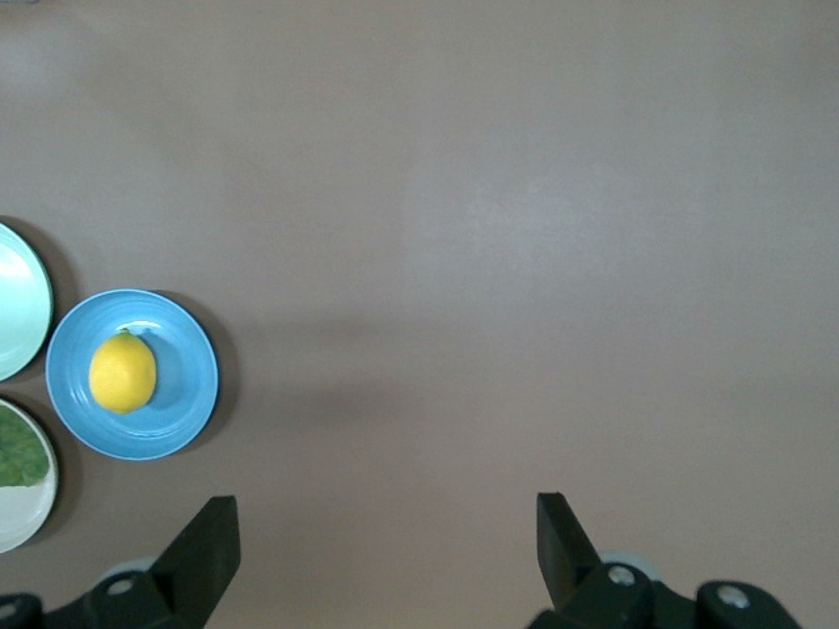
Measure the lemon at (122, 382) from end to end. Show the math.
Actual span ~ 9.0 cm
Endpoints: (122, 330), (122, 413)
Apparent span = 413 - 330 = 83 px
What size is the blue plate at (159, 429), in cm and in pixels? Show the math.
Actual span ~ 19.5 cm
Endpoints: (46, 374), (218, 374)
Apparent span = 218 - 46 = 172 px
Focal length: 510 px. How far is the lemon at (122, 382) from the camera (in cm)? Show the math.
Distance from the camera = focal length * actual span / apparent span = 510 * 9.0 / 83 = 55.3 cm
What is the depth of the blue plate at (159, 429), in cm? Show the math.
Distance from the camera = focal length * actual span / apparent span = 510 * 19.5 / 172 = 57.8 cm
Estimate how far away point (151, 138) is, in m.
0.564
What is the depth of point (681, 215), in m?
0.552
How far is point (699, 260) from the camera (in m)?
0.556
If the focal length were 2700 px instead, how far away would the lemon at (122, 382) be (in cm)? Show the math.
Distance from the camera = focal length * actual span / apparent span = 2700 * 9.0 / 83 = 292.8 cm
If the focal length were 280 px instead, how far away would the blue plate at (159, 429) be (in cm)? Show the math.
Distance from the camera = focal length * actual span / apparent span = 280 * 19.5 / 172 = 31.7 cm
